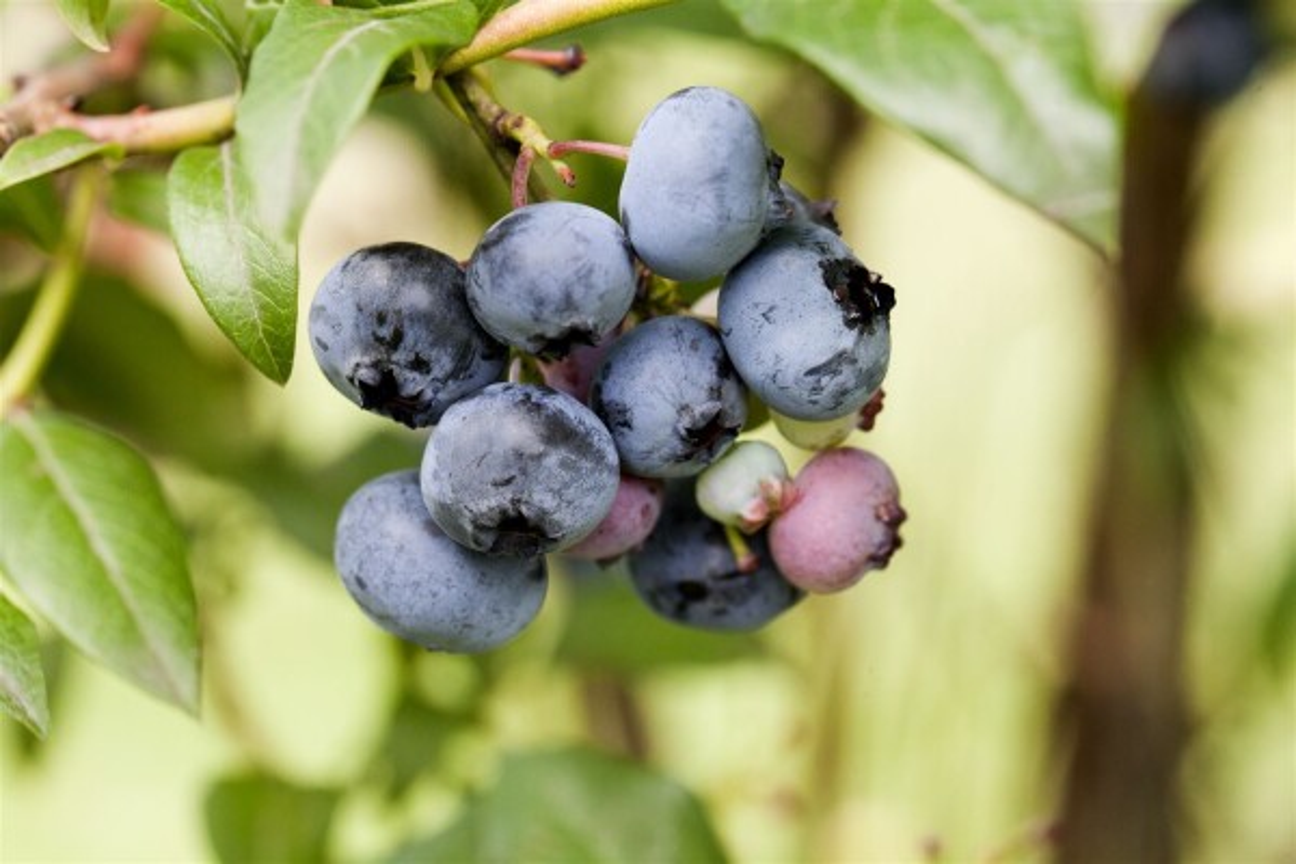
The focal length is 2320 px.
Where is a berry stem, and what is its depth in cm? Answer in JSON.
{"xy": [506, 126], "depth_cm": 17.4}
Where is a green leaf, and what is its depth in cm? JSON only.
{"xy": [234, 258], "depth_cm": 17.5}
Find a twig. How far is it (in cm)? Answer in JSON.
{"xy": [152, 126], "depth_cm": 19.0}
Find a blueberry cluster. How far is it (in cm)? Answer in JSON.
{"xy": [621, 398], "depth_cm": 17.5}
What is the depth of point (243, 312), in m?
0.17
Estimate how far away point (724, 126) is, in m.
0.17
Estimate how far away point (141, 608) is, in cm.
19.6
